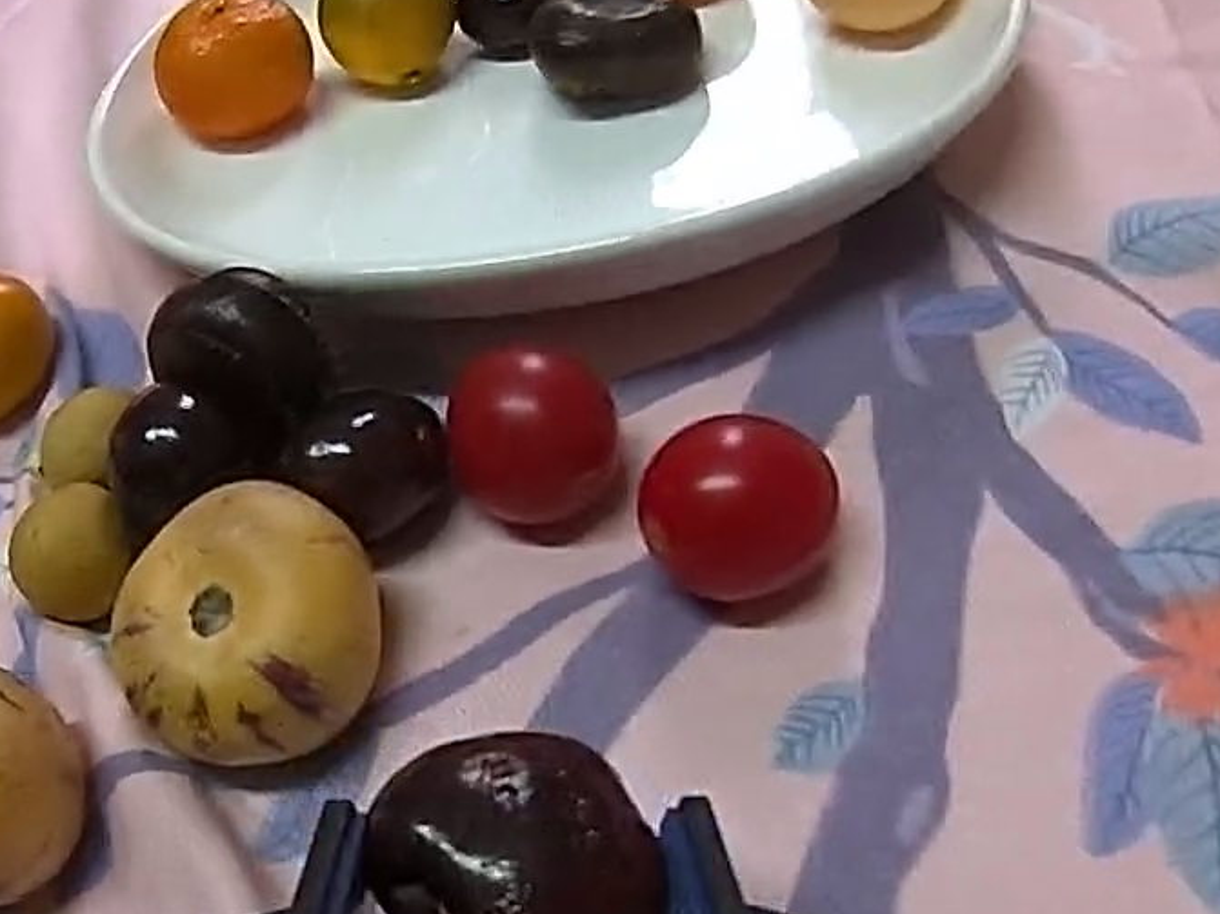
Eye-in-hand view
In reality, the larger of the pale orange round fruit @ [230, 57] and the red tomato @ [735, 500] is the pale orange round fruit.
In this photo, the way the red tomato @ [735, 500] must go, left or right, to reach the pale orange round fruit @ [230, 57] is left.
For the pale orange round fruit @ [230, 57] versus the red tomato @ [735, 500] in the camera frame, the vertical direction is up.
